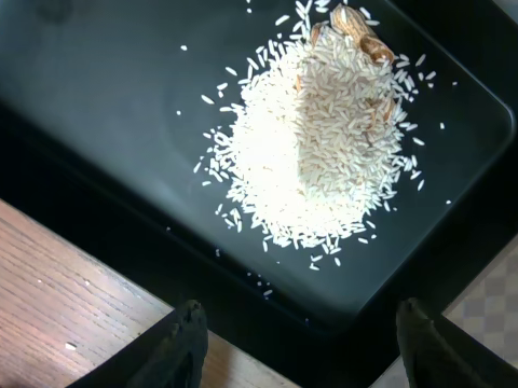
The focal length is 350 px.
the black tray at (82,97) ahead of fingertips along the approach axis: 0.112 meters
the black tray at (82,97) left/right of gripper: Left
